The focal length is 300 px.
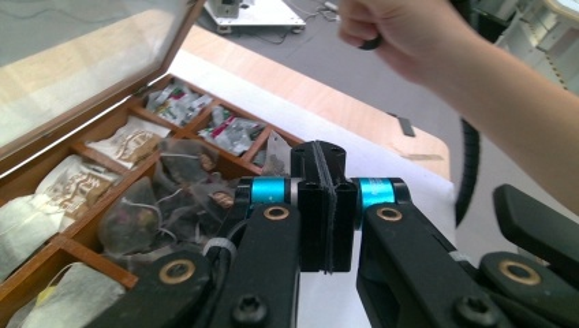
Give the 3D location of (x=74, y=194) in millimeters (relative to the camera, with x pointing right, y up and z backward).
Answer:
(-159, -23, -217)

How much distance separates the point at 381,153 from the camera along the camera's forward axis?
41.8cm

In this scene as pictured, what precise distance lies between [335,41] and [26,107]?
7.114 feet

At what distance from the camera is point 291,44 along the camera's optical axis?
1914 millimetres

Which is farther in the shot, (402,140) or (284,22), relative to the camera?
(284,22)

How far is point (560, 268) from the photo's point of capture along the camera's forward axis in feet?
1.122

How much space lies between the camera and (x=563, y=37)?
2.087 m

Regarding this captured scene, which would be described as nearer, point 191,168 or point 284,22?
point 191,168

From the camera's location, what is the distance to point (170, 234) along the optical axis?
21.9cm

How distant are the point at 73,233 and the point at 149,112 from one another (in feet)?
0.427

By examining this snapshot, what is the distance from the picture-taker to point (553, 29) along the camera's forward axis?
2015 millimetres

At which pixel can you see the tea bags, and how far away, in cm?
(171, 198), 23.6 cm

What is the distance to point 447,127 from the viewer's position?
179.0 cm

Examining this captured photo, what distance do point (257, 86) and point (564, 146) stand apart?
13.93 inches

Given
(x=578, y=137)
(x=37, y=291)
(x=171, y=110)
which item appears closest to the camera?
(x=37, y=291)

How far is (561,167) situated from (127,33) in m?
0.354

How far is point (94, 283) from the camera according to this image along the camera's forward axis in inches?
7.05

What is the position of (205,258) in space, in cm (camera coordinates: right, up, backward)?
(-1.7, -2.0, -6.1)
